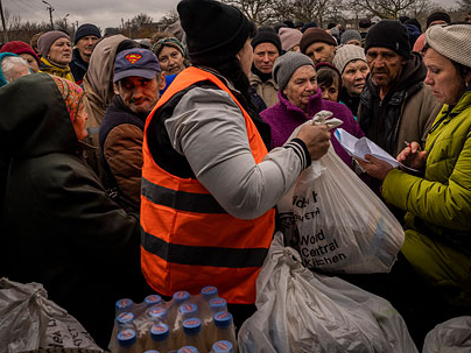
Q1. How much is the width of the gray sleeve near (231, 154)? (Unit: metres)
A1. My estimate is 0.143 metres.

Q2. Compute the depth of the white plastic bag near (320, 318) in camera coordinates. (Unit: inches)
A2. That's 42.1 inches.

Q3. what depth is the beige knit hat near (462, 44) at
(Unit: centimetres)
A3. Close to 132.3 centimetres.

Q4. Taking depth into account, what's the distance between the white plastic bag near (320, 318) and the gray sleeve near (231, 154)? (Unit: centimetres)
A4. The distance is about 43.8 centimetres.

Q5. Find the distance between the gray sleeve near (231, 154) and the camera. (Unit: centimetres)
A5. It's roughly 97.8 centimetres from the lens.

